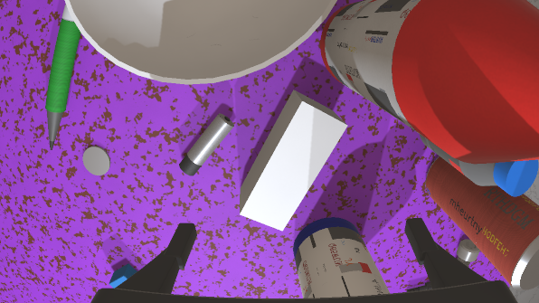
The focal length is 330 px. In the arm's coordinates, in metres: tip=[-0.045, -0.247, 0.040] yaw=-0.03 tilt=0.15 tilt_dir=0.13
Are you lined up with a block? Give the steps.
Block: at (289, 161)
Spot straight below the gripper: (284, 169)
Error right in the image ≈ 0.004 m
Error up in the image ≈ 0.005 m
Image right, in the arm's axes = (cos(yaw), sin(yaw)) = (cos(-0.03), sin(-0.03)) = (1.000, -0.030)
Image up, in the arm's axes = (-sin(yaw), cos(yaw)) = (0.030, 1.000)
Move = error right × image right + error up × image up = 0.004 × (1.000, -0.030) + 0.005 × (0.030, 1.000) = (0.004, 0.005) m
New position = tip + move = (-0.045, -0.247) + (0.004, 0.005) = (-0.041, -0.242) m
Distance to move = √(0.004² + 0.005²) = 0.006 m
Lined up (within 0.02 m)? 0.006 < 0.02, so yes
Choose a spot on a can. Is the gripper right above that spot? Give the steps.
Can: at (501, 225)
Spot straight below the gripper: (284, 169)
Error right in the image ≈ 0.133 m
Error up in the image ≈ -0.023 m
Image right, in the arm's axes = (cos(yaw), sin(yaw)) = (cos(-0.03), sin(-0.03)) = (1.000, -0.030)
Image up, in the arm's axes = (-sin(yaw), cos(yaw)) = (0.030, 1.000)
Move = error right × image right + error up × image up = 0.133 × (1.000, -0.030) + (-0.023) × (0.030, 1.000) = (0.132, -0.027) m
New position = tip + move = (-0.045, -0.247) + (0.132, -0.027) = (0.087, -0.274) m
Distance to move = √(0.132² + (-0.027)²) = 0.135 m
Lined up (within 0.02 m)? 0.135 ≥ 0.02, so no
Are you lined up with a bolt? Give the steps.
Bolt: at (467, 251)
Spot straight below the gripper: (284, 169)
Error right in the image ≈ 0.190 m
Error up in the image ≈ -0.121 m
Image right, in the arm's axes = (cos(yaw), sin(yaw)) = (cos(-0.03), sin(-0.03)) = (1.000, -0.030)
Image up, in the arm's axes = (-sin(yaw), cos(yaw)) = (0.030, 1.000)
Move = error right × image right + error up × image up = 0.190 × (1.000, -0.030) + (-0.121) × (0.030, 1.000) = (0.186, -0.127) m
New position = tip + move = (-0.045, -0.247) + (0.186, -0.127) = (0.141, -0.374) m
Distance to move = √(0.186² + (-0.127)²) = 0.225 m
Lined up (within 0.02 m)? 0.225 ≥ 0.02, so no
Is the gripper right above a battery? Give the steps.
Battery: at (206, 145)
Spot straight below the gripper: (284, 169)
Error right in the image ≈ -0.052 m
Error up in the image ≈ 0.012 m
Image right, in the arm's axes = (cos(yaw), sin(yaw)) = (cos(-0.03), sin(-0.03)) = (1.000, -0.030)
Image up, in the arm's axes = (-sin(yaw), cos(yaw)) = (0.030, 1.000)
Move = error right × image right + error up × image up = -0.052 × (1.000, -0.030) + 0.012 × (0.030, 1.000) = (-0.052, 0.014) m
New position = tip + move = (-0.045, -0.247) + (-0.052, 0.014) = (-0.097, -0.233) m
Distance to move = √((-0.052)² + 0.014²) = 0.054 m
Lined up (within 0.02 m)? 0.054 ≥ 0.02, so no
